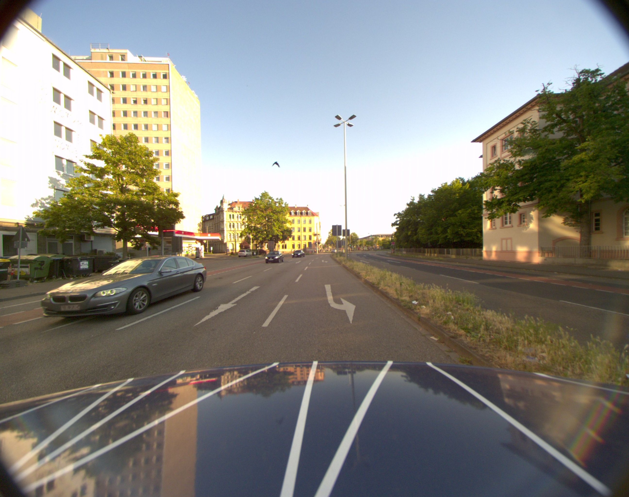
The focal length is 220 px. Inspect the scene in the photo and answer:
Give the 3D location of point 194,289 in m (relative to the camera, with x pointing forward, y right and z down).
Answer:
(8.30, -4.56, 1.44)

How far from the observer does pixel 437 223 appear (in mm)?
31703

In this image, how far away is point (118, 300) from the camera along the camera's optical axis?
204 inches

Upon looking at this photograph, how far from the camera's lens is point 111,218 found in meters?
19.3

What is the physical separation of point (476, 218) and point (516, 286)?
80.2ft

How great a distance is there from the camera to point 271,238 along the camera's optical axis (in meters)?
57.6

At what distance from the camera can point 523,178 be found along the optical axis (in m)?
16.0

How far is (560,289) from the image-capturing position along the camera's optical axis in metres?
8.49

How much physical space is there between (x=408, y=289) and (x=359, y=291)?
1.77 m

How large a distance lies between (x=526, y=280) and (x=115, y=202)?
80.9ft

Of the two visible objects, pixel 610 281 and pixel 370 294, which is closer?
pixel 370 294

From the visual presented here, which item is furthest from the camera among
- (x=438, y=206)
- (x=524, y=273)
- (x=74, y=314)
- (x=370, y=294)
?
(x=438, y=206)

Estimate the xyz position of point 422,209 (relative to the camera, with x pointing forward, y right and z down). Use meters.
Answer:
(37.51, 18.07, -7.09)

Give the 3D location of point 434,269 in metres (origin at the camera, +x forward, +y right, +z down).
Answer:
(15.71, 8.46, 1.35)

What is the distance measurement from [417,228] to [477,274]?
26583 millimetres

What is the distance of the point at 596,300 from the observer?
6692 mm

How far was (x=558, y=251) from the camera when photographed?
17.3 meters

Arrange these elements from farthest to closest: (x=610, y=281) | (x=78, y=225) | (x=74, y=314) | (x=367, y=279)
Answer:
(x=78, y=225)
(x=610, y=281)
(x=367, y=279)
(x=74, y=314)

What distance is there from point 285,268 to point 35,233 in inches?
743

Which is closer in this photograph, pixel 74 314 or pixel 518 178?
pixel 74 314

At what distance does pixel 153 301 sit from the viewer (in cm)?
621

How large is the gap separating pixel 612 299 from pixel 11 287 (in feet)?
77.8

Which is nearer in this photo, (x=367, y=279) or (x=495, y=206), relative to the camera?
(x=367, y=279)
